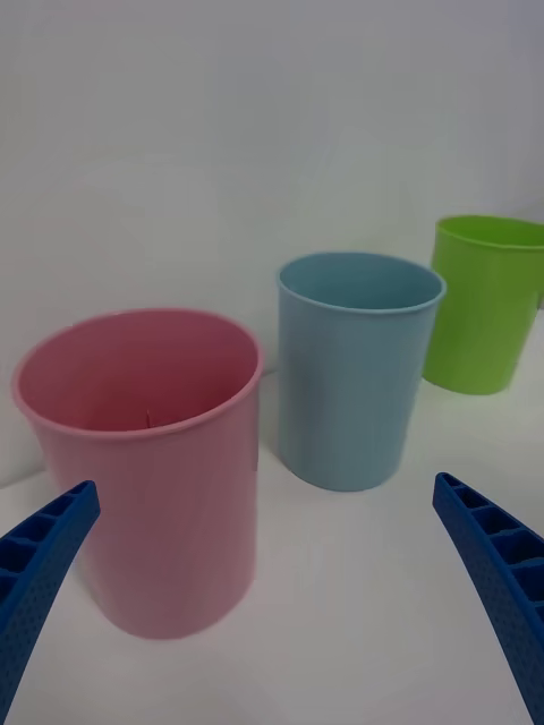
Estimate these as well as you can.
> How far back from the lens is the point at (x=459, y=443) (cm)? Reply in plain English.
Roughly 56.6 centimeters from the viewpoint.
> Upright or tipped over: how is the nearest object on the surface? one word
Upright
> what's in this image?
Three open-topped plastic containers, pink, light blue and green, on a white surface, with blue gripper fingers at the edges.
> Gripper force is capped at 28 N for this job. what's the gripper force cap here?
The gripper force cap is 28 N.
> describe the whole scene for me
A pink, a light blue and a green container stand in a row running from near left to far right on a white surface. A plain pale wall is behind them. Two blue gripper fingers come in from the lower left and right edges.
